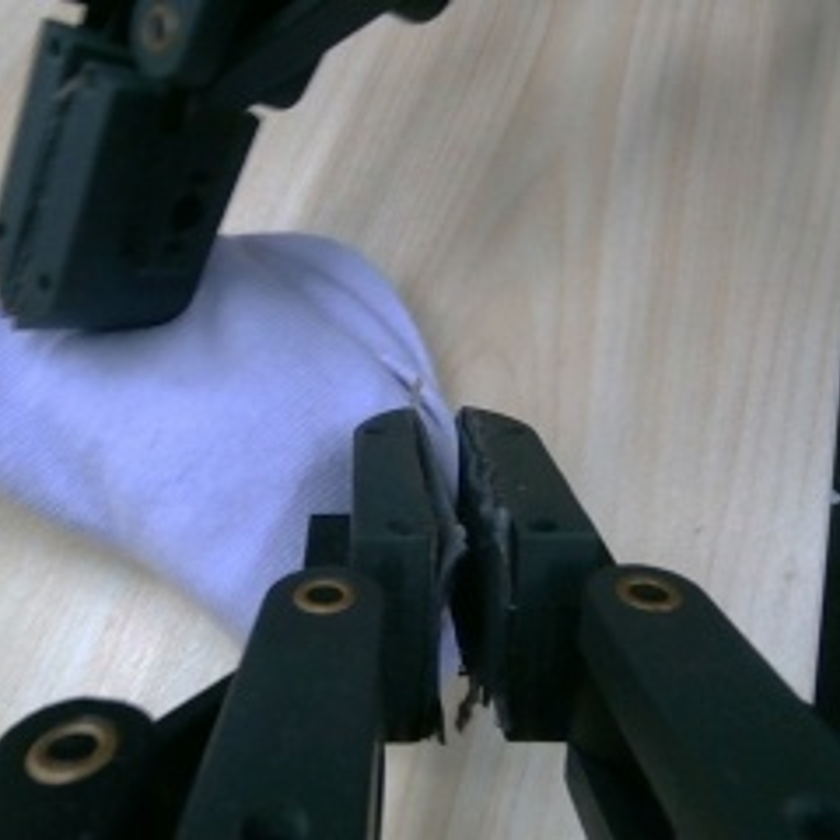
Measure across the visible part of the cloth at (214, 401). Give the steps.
True size: about 6.4 cm
Edges: (47, 515), (386, 285)
Size in pixels = sqrt((386 - 47)^2 + (515 - 285)^2) = 410 px
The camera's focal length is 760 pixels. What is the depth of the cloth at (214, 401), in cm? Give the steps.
Distance = focal length * true size / size in pixels = 760 * 6.4 / 410 = 11.9 cm
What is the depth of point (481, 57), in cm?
17.9
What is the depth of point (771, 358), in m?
0.14
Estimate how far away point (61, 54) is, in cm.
8.9
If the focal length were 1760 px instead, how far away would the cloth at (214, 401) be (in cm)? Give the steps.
Distance = focal length * true size / size in pixels = 1760 * 6.4 / 410 = 27.5 cm
